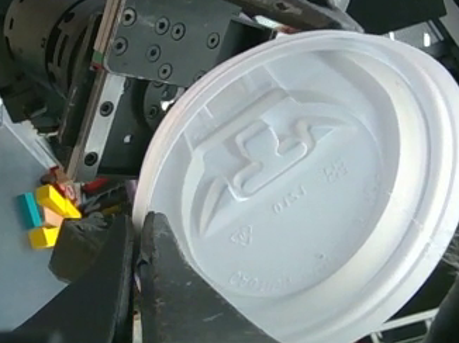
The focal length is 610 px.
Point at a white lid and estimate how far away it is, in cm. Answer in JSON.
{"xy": [310, 160], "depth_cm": 16.5}
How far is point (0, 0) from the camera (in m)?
0.340
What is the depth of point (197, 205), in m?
0.164
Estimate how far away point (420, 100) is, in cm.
15.7
